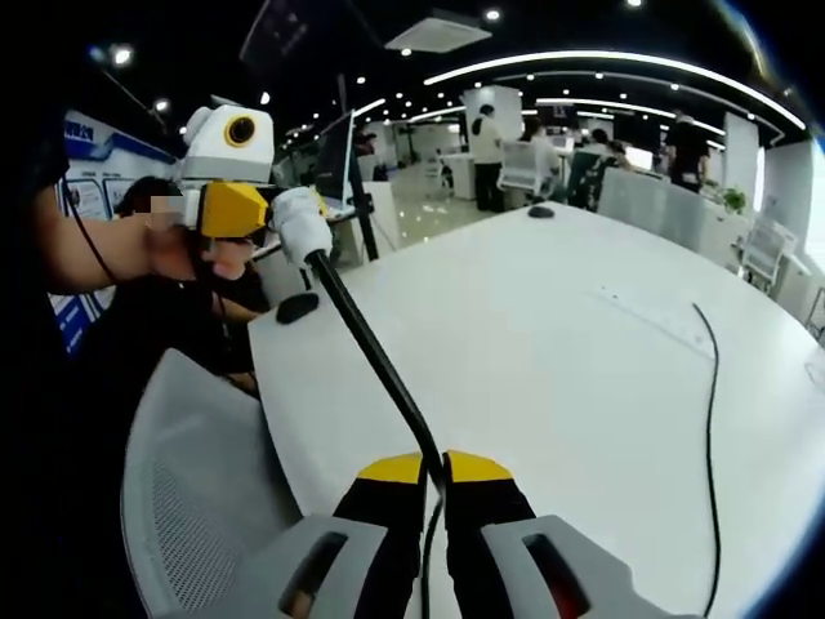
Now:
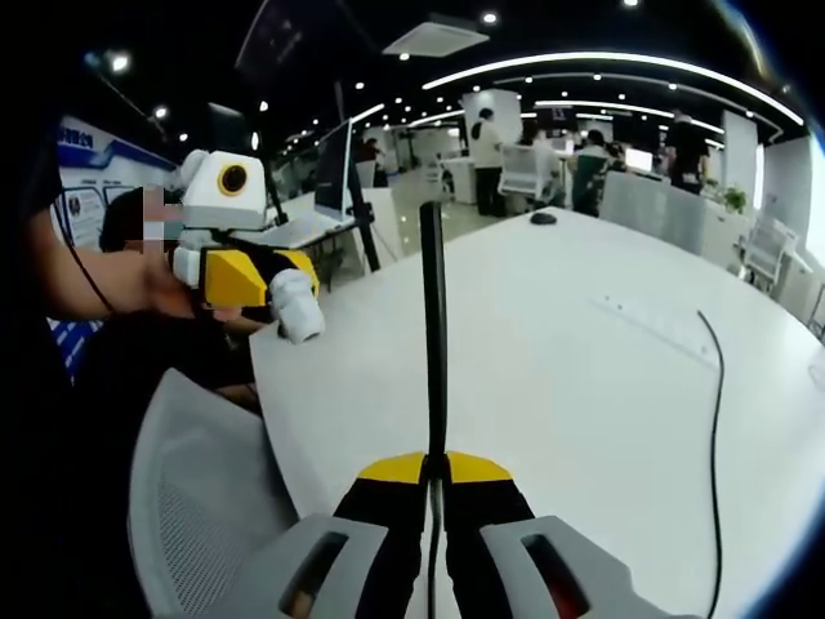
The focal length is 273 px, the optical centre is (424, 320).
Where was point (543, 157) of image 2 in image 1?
[542, 154]
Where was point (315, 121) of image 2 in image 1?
[315, 115]
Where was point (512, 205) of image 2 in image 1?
[511, 201]
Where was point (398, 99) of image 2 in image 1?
[400, 94]
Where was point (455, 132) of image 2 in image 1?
[456, 128]
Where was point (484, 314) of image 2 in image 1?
[482, 303]
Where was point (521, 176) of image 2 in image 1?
[520, 171]
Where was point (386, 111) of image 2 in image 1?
[386, 106]
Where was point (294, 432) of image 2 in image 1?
[292, 417]
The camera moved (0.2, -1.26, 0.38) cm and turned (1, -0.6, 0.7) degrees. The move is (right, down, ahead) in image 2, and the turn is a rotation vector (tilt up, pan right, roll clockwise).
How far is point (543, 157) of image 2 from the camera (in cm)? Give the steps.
In image 1: (542, 154)
Lens distortion: too large to triangulate
Depth by eye ≈ 230.8 cm
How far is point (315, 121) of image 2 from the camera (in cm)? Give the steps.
In image 1: (315, 115)
Lens distortion: too large to triangulate
Depth by eye ≈ 407.9 cm
